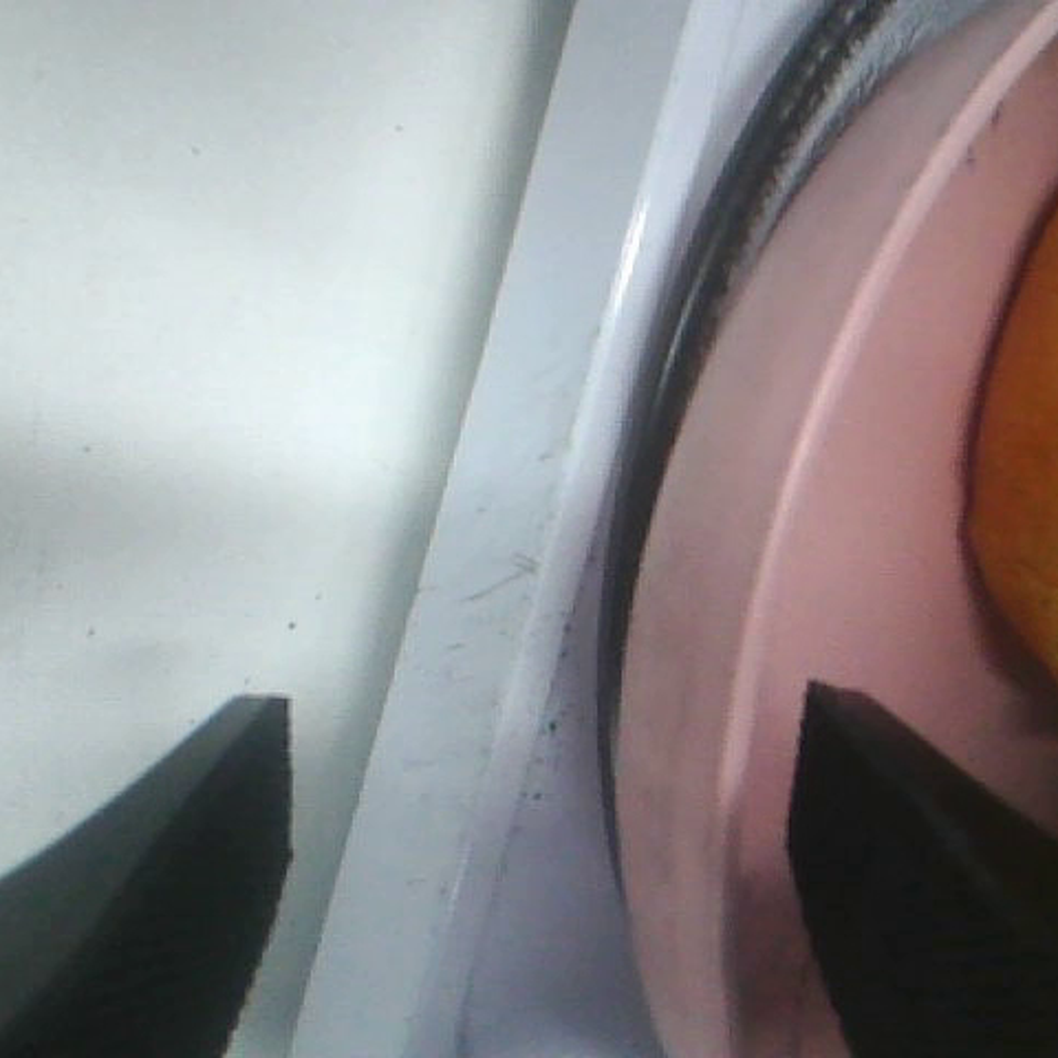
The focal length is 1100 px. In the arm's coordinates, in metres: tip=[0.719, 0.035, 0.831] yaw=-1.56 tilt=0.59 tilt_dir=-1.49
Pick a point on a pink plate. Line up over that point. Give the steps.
Pink plate: at (1052, 76)
Where the gripper would land: (294, 565)
Error right in the picture ≈ 0.107 m
Error up in the picture ≈ 0.074 m
Picture right, in the arm's axes = (cos(yaw), sin(yaw)) = (cos(-1.56), sin(-1.56)) = (0.011, -1.000)
Picture up, in the arm's axes = (-sin(yaw), cos(yaw)) = (1.000, 0.011)
Move = error right * picture right + error up * picture up = 0.107 * (0.011, -1.000) + 0.074 * (1.000, 0.011) = (0.075, -0.106) m
New position = tip + move = (0.719, 0.035) + (0.075, -0.106) = (0.794, -0.071) m
Length of the move = sqrt(0.075^2 + (-0.106)^2) = 0.130 m
Lined up before the move (within 0.02 m)? 0.130 >= 0.02, so no
